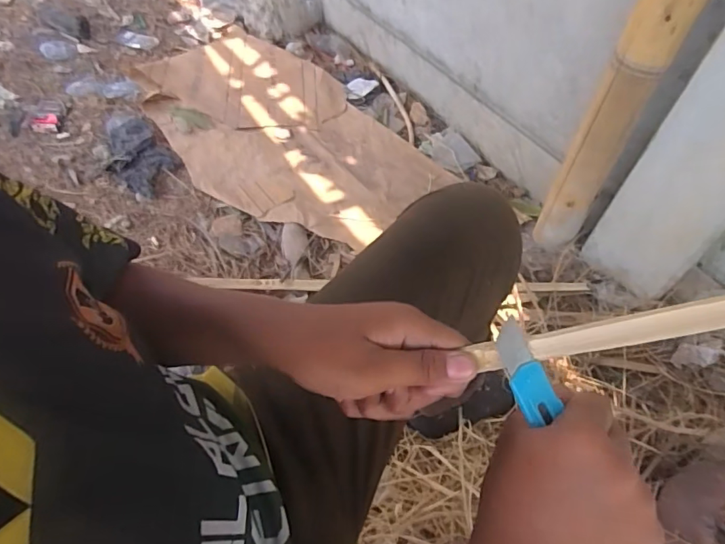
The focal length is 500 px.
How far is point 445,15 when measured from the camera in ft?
4.004

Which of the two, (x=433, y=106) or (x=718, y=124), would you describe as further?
(x=433, y=106)

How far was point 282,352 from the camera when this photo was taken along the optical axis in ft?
1.007

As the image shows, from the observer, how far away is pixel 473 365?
0.304 m

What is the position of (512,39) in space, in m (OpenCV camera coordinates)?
(0.325, -0.502, 1.070)

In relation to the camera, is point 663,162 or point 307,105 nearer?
point 663,162

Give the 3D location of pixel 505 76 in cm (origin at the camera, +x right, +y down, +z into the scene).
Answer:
(33.0, -45.1, 114.1)

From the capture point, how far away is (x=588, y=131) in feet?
2.892

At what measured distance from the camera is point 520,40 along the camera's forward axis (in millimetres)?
1052

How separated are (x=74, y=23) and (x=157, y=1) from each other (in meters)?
0.313

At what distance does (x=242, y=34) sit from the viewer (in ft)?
5.211

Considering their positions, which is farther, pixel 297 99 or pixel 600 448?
pixel 297 99

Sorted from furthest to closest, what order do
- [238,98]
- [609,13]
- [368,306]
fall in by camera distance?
[238,98], [609,13], [368,306]

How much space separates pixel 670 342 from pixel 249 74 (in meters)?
1.269

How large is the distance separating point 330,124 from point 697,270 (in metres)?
0.942

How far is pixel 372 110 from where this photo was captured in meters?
1.407

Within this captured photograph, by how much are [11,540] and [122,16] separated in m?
1.769

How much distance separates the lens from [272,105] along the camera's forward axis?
1397 millimetres

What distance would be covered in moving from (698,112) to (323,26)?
4.028 ft

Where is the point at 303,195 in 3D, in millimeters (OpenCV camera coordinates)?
(-138, -179, 1172)

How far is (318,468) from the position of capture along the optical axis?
0.426 meters

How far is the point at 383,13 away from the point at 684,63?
819 mm

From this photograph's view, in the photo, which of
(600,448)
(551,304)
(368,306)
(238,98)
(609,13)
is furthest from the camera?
(238,98)
